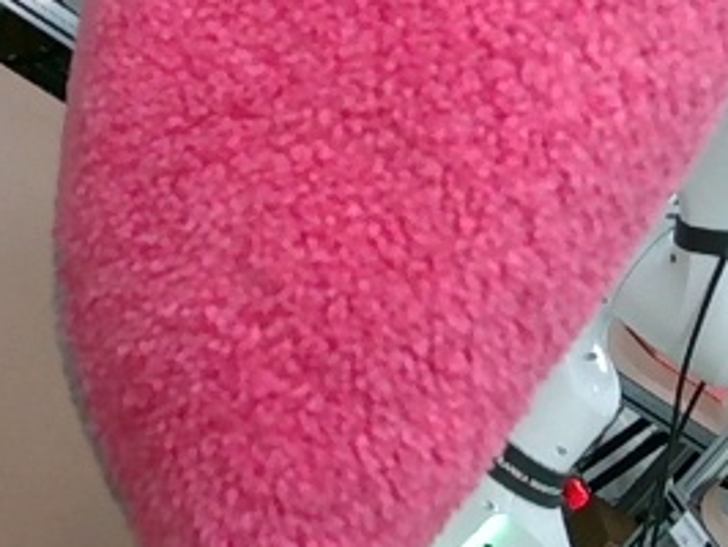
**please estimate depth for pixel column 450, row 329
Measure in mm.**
roughly 118 mm

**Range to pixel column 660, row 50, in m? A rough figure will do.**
roughly 0.12 m

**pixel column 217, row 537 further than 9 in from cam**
no

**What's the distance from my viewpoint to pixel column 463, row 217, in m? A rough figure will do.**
roughly 0.12 m

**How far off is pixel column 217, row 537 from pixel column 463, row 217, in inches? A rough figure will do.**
roughly 2 in

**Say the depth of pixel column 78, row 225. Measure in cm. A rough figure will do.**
roughly 13 cm

